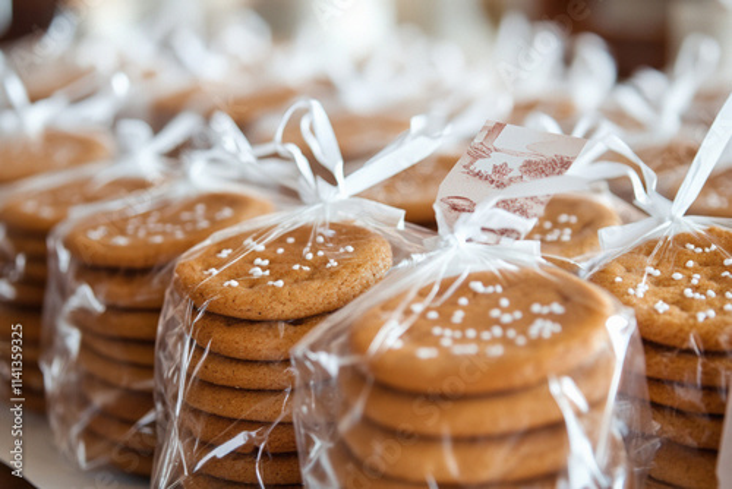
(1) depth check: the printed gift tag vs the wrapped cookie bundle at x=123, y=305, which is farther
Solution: The wrapped cookie bundle
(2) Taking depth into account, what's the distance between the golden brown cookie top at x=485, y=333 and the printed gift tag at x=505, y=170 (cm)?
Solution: 6 cm
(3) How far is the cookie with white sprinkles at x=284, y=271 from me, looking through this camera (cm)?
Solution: 39 cm
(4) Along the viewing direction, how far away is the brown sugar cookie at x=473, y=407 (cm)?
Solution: 32 cm
